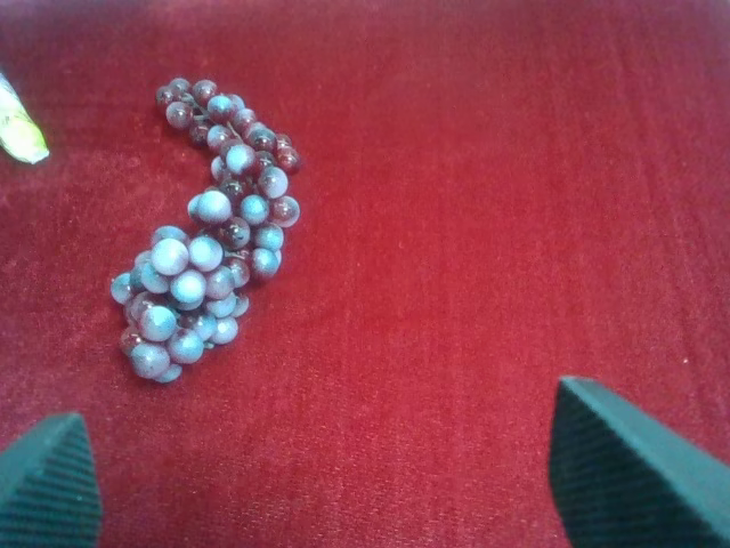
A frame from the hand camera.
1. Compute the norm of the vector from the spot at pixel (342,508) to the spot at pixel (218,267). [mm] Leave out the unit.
145
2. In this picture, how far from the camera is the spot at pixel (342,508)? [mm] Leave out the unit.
363
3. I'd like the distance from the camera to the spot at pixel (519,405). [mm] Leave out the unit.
392
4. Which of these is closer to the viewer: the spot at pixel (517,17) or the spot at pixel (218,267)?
spot at pixel (218,267)
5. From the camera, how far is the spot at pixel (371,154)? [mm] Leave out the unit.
503
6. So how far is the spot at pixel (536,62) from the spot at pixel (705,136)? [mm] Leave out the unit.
137
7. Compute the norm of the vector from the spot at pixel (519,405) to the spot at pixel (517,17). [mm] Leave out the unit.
349
